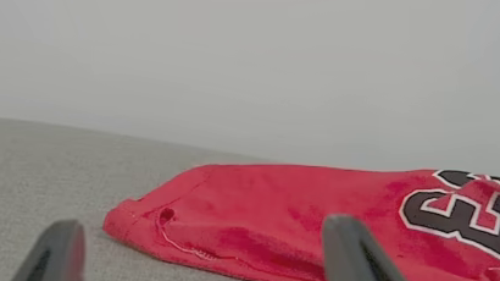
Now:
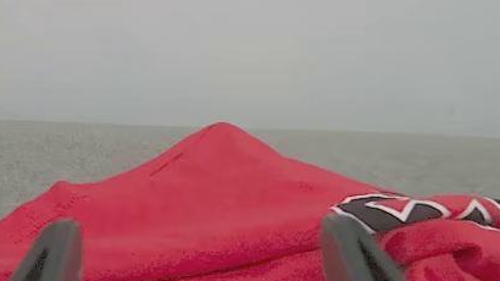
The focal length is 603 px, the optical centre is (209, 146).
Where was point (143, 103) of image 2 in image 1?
[397, 164]
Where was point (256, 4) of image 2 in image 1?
out of view
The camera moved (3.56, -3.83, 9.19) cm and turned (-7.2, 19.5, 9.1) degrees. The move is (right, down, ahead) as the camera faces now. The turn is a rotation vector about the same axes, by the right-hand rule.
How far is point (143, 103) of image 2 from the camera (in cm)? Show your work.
Match in image 1: (397, 164)
Lens distortion: small
Corrected for the turn = (397, 164) rotated by (7.2, -19.5, -9.1) degrees = (182, 76)
Shift in x = 182 − 143 = 39 px
Pixels from centre = 182 − 209 = -27 px
Depth = (focal length × move right − pixels from centre × move ahead) ÷ shift = (603 × 3.56 − (-27) × 9.19) ÷ 39 = (2146.68 − (-248.13)) ÷ 39 = 2394.81 ÷ 39 = 61.4 cm
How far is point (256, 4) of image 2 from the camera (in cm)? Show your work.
Match in image 1: out of view, so can't triangulate
Depth ≈ 60.1 cm
